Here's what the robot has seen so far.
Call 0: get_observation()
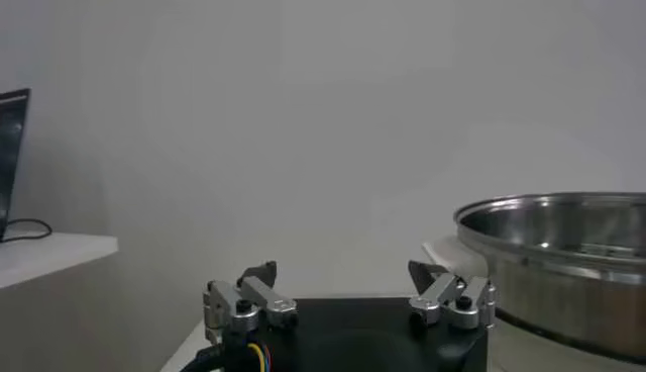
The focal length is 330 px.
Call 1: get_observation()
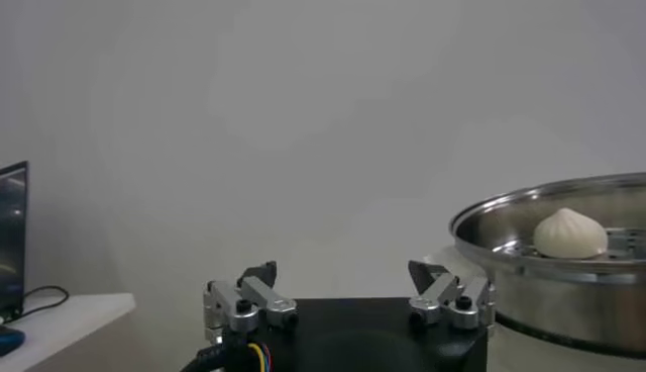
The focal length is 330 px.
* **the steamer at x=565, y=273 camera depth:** 24.9 cm
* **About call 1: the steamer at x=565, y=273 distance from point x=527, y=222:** 24.2 cm
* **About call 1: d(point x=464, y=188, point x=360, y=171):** 21.5 cm
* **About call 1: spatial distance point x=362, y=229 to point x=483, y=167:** 27.5 cm
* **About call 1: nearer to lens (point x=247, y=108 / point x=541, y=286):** point x=541, y=286
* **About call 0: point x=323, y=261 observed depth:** 70.1 cm
